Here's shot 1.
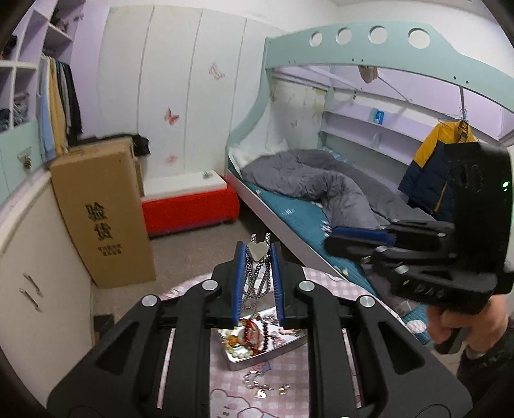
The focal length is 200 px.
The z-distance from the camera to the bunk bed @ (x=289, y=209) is 1.223 metres.
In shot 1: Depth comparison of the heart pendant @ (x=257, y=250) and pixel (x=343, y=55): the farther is pixel (x=343, y=55).
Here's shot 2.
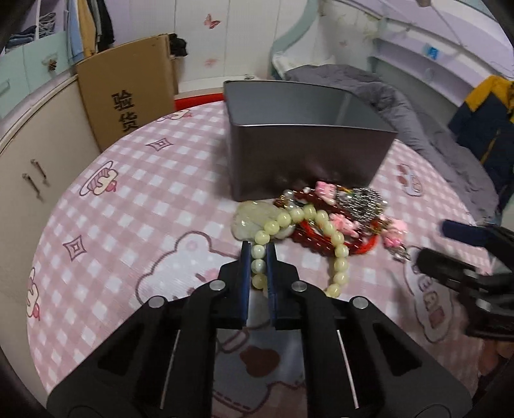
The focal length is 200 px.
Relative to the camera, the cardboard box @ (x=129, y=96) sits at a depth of 0.681 metres.
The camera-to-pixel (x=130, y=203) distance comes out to 0.146 metres.
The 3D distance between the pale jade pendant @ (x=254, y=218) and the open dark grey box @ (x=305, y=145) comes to 0.061 metres.
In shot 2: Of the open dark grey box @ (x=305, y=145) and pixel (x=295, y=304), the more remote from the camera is the open dark grey box @ (x=305, y=145).
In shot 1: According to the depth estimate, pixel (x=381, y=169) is 1.641 metres from the camera.
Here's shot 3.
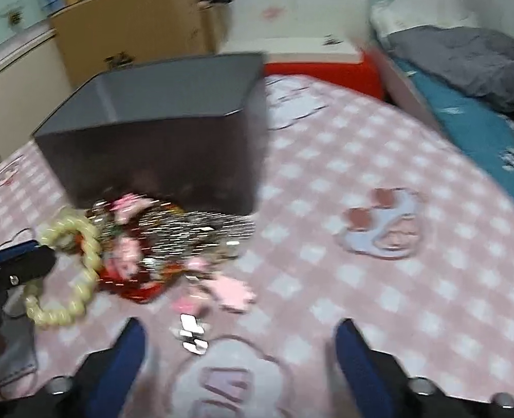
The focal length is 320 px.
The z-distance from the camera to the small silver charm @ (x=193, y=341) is 0.137 metres.
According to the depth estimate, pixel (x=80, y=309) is 0.148 metres from the camera.
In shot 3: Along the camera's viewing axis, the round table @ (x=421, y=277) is 0.151 metres out.
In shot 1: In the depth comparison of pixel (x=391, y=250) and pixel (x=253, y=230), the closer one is pixel (x=391, y=250).
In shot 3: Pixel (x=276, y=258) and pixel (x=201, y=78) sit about 0.118 metres from each other.
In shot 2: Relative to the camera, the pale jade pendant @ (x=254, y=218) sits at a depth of 0.138 metres.
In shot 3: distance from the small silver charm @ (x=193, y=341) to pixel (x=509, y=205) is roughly 0.234 metres
